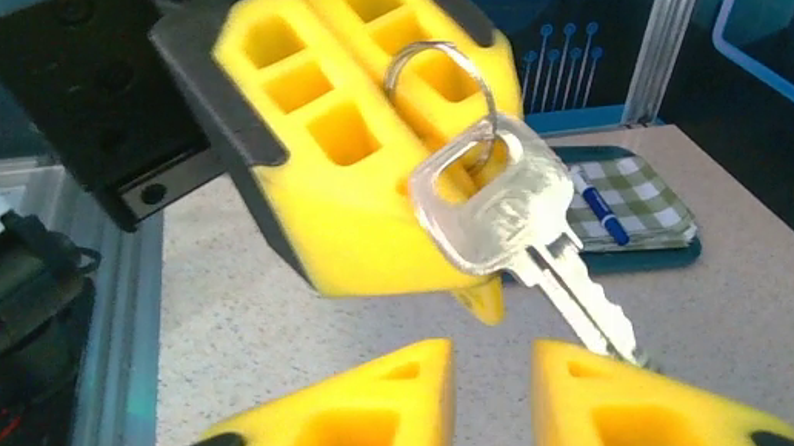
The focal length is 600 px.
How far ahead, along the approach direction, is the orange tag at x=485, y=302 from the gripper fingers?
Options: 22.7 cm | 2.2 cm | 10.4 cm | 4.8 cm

2.2 cm

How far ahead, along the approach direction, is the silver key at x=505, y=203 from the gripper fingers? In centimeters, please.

1.0 cm

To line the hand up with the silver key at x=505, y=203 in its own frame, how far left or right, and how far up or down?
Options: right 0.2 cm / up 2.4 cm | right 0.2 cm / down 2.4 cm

right 0.2 cm / up 2.4 cm

